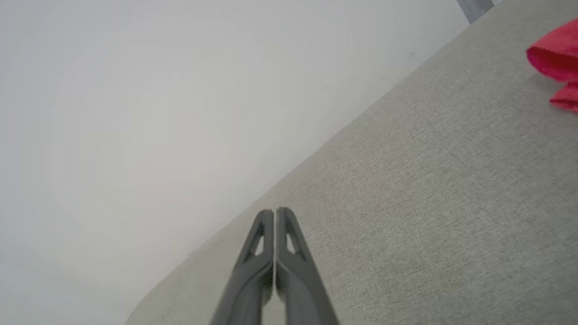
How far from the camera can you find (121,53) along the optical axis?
0.506 metres

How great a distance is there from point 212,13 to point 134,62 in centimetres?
16.3

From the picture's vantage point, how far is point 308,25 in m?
0.548

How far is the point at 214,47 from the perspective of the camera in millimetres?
532

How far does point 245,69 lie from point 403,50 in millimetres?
302

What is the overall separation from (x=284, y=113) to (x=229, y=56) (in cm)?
14.6

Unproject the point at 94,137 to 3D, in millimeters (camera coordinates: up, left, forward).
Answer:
(49, 374, 533)

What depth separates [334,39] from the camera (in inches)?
22.17

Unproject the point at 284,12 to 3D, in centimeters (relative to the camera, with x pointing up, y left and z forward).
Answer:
(26.4, 0.9, 53.6)

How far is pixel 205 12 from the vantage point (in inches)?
20.22

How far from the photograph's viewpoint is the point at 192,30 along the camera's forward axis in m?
0.518

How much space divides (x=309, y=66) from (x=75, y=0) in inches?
16.14

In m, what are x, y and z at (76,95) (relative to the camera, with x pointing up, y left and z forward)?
(0.123, 0.387, 0.510)

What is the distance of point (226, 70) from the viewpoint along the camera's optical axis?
1.784 ft

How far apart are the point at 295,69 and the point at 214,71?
15.2 centimetres

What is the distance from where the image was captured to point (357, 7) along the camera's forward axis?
552 mm

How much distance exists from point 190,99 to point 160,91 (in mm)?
54

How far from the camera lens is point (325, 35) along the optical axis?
0.559 metres
